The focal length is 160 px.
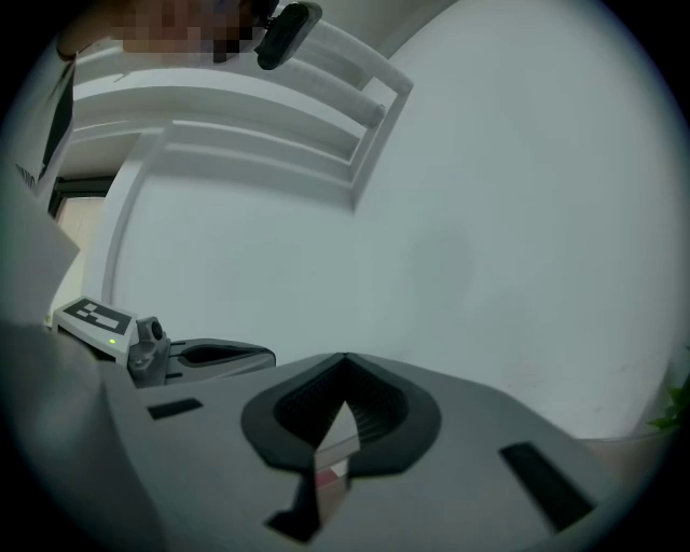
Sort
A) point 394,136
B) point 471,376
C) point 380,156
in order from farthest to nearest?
1. point 380,156
2. point 394,136
3. point 471,376

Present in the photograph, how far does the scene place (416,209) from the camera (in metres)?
0.470

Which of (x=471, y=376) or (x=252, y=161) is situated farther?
(x=252, y=161)

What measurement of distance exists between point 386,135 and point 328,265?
0.640 meters

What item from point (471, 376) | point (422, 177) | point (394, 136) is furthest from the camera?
point (394, 136)

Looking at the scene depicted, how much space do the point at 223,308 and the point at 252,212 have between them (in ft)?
1.163

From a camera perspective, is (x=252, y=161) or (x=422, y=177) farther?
(x=252, y=161)

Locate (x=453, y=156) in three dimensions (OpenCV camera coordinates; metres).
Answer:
(0.308, -0.334, 0.353)

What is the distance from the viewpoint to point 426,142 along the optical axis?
1.392 feet

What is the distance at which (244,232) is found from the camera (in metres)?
0.513

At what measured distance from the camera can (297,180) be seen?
2.154 feet

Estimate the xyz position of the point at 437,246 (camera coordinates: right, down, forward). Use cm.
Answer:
(25.4, -7.7, 41.1)

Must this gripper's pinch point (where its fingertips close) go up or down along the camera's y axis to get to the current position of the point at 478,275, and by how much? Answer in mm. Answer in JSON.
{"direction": "up", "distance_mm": 50}

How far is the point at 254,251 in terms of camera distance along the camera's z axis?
0.522 m

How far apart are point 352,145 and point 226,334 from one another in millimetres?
1077

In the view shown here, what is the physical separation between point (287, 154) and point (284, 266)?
55.7cm

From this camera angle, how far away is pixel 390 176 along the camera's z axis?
0.568 m

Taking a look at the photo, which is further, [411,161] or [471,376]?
[411,161]

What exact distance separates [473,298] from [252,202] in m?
0.766

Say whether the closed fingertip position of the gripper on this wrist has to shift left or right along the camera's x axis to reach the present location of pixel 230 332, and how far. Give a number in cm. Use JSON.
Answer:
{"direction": "left", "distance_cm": 35.4}

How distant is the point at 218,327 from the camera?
42.0 cm

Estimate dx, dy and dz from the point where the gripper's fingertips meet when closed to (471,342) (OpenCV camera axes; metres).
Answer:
(0.308, 0.109, 0.206)

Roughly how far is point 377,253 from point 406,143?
441mm

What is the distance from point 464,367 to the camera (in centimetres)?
31.5

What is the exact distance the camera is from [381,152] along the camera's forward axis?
613 mm

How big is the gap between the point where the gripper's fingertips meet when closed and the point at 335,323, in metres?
0.533

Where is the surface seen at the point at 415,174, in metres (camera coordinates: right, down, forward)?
(0.236, -0.334, 0.469)
